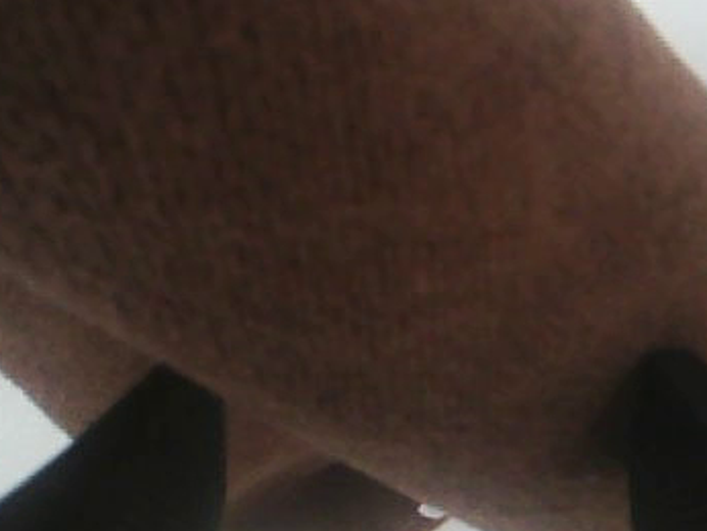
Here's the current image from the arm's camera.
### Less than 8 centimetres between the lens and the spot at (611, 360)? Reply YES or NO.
NO.

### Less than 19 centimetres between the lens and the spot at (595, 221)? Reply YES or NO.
YES.

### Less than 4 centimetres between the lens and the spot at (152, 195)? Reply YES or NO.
NO.

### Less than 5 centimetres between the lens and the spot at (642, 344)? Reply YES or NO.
NO.

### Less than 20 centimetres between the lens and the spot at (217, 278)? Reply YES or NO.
YES.

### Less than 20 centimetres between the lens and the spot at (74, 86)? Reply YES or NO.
YES.

